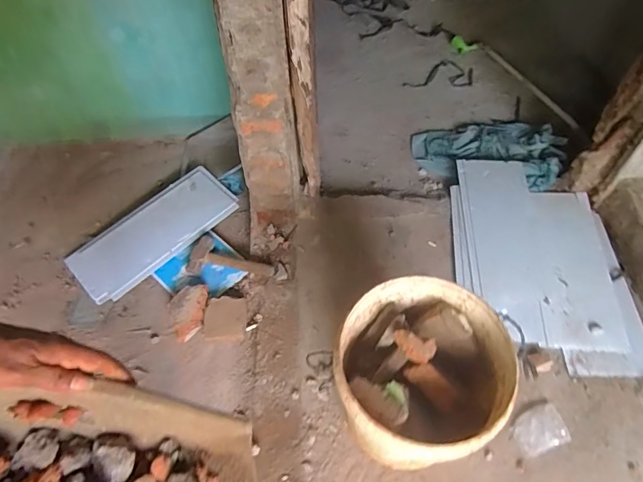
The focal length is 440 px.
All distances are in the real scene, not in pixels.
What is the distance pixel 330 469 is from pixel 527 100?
143.3 centimetres

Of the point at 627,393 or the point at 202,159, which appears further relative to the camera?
the point at 202,159

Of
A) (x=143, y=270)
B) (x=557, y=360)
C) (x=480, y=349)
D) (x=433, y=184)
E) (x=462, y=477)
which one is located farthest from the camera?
(x=433, y=184)

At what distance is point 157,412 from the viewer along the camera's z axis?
0.424 m

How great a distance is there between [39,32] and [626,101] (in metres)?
1.664

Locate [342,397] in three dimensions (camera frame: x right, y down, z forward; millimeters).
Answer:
(36, 262, 744)

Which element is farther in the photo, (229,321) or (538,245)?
(538,245)

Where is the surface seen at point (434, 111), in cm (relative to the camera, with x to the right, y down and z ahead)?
(42.6, -48.8, 167.6)

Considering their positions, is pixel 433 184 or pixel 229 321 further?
pixel 433 184

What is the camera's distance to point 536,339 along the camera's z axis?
1.124 m

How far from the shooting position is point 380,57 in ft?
6.113

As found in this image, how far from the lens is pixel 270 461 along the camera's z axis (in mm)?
980

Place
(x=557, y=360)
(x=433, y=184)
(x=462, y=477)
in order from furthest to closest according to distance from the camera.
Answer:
1. (x=433, y=184)
2. (x=557, y=360)
3. (x=462, y=477)

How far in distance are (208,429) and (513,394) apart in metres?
0.522

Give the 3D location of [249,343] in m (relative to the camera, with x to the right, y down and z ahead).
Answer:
(-0.185, 0.264, 1.147)

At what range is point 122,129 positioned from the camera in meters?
1.594

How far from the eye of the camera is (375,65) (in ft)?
5.978

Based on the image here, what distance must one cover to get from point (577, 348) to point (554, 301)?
0.438 feet

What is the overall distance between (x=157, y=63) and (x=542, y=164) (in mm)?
1316

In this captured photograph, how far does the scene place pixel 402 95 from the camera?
1.734 m

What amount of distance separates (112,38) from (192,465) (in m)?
1.420

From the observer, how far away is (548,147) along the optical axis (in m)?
1.476

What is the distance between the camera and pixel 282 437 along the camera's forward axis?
100.7cm
